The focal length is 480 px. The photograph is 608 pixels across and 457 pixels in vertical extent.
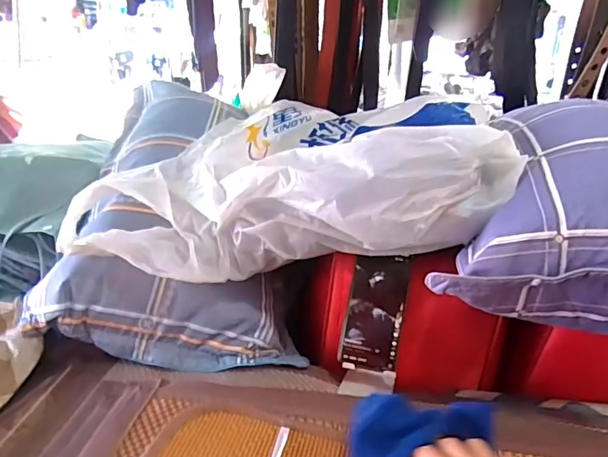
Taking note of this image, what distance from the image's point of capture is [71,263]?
62.0 cm

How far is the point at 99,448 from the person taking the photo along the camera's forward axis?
0.501 metres

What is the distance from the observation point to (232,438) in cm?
48.7

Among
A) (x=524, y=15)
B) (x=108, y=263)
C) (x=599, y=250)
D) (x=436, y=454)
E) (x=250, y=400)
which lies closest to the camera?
(x=436, y=454)

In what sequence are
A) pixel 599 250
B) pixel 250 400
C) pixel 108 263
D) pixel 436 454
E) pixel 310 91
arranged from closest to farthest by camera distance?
1. pixel 436 454
2. pixel 599 250
3. pixel 250 400
4. pixel 108 263
5. pixel 310 91

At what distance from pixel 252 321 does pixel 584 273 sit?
1.335 feet

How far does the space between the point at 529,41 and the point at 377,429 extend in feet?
2.969

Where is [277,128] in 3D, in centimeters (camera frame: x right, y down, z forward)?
(-4.5, -16.8, 81.5)

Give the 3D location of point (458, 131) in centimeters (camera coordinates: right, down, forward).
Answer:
(17.4, -11.0, 54.2)

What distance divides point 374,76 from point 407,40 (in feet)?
0.335

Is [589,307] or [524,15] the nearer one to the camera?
[589,307]

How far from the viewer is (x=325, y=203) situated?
542 mm

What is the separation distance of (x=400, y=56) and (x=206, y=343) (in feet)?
2.510

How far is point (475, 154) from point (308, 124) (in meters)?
0.375

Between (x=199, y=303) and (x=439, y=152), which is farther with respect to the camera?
(x=199, y=303)

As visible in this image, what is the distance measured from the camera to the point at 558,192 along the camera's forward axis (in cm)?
50.4

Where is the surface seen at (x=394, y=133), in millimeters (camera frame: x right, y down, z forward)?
(103, -107, 543)

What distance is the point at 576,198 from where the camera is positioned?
0.502m

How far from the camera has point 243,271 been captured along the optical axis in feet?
2.052

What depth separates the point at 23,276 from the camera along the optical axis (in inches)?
29.27

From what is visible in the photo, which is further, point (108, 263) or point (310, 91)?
point (310, 91)

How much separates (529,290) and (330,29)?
74.2cm

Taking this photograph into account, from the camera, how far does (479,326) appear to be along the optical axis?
650mm
